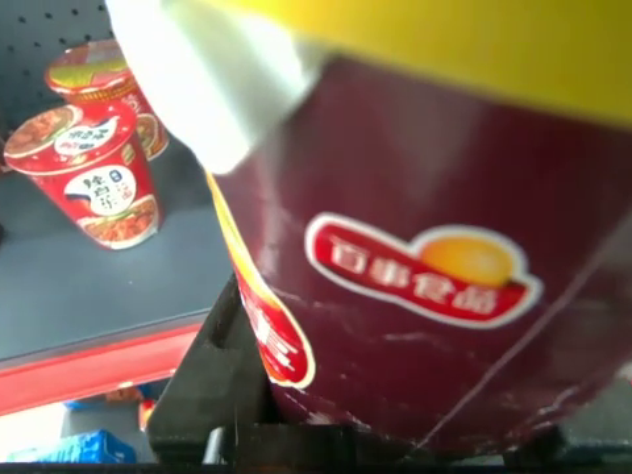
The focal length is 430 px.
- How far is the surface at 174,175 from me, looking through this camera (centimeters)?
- 46.2 cm
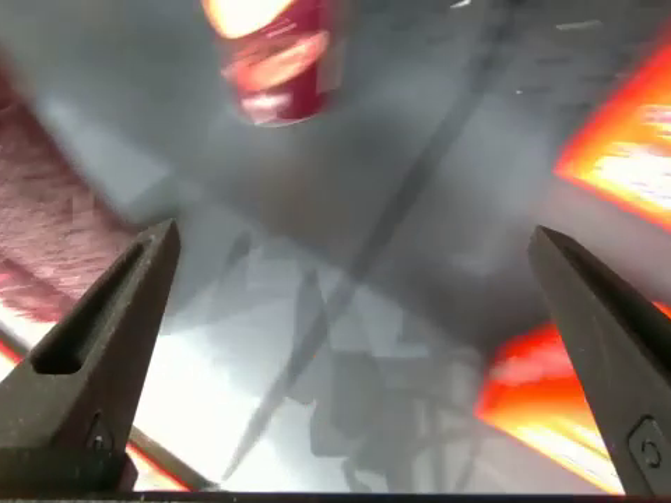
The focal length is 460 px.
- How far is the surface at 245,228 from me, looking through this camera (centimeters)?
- 28.0 cm
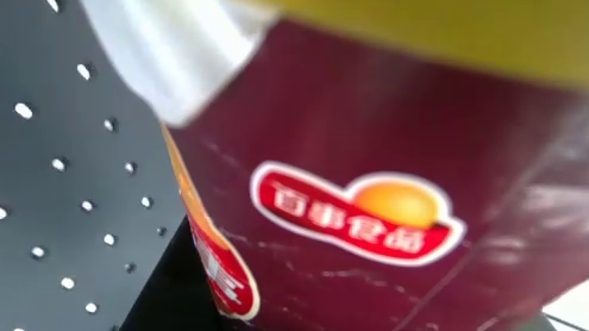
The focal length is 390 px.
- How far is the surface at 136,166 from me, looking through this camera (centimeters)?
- 16.6 cm
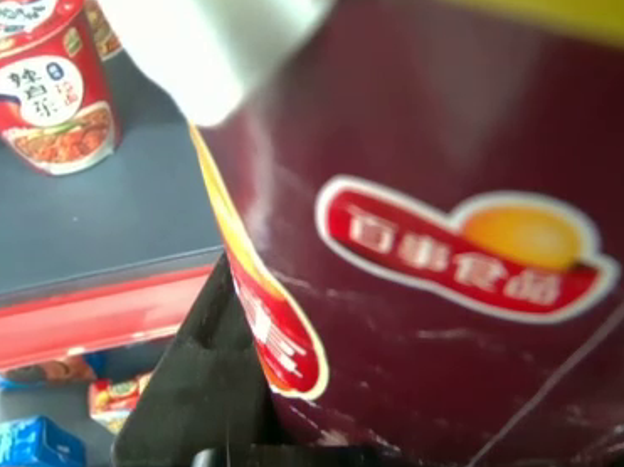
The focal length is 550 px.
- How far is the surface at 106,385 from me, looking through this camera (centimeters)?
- 63.6 cm
